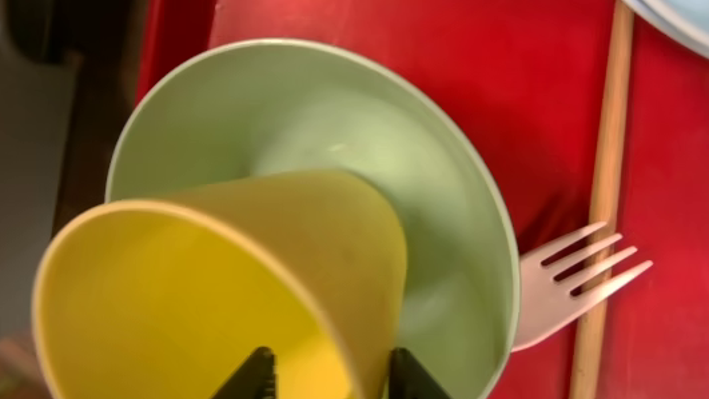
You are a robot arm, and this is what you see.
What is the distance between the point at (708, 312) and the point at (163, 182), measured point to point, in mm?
I get 167 mm.
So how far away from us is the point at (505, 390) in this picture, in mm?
It's about 156 mm away.
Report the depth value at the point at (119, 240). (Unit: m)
The depth is 0.089 m.
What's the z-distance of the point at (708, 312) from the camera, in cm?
About 13.0 cm.
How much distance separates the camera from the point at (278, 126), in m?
That's 0.134 m.
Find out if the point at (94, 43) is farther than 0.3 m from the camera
no
